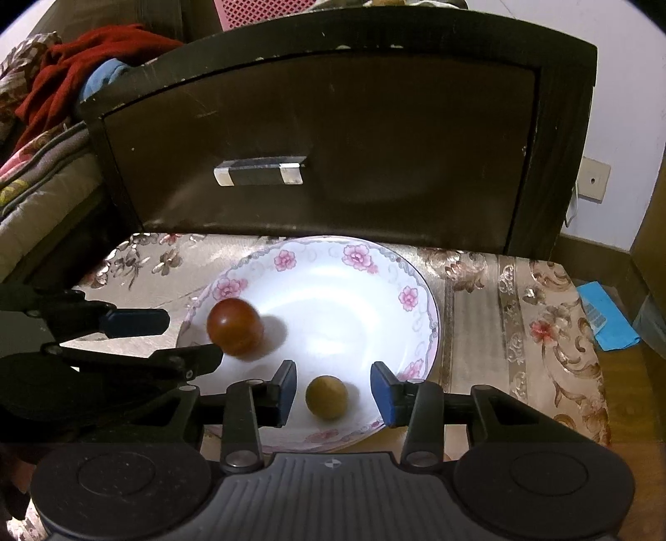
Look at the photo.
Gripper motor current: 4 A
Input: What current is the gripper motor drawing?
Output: 4 A
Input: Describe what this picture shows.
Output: A black gripper is reaching toward a white plate with a pink floral pattern that holds a reddish round item and a smaller olive-brown one, on a patterned cloth in front of a dark panel.
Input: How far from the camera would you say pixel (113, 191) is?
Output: 33 cm
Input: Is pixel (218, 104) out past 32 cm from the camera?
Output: no
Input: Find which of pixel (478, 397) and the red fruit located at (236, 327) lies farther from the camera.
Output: the red fruit located at (236, 327)
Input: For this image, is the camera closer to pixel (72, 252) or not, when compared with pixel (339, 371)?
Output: no
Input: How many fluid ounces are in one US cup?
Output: There are 8 US fluid ounces in one US cup.
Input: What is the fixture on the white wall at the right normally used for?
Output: Plugging in or switching electrical devices
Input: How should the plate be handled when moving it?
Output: Keep it level and grip it gently by the rim, so nothing rolls off and it doesn't chip.
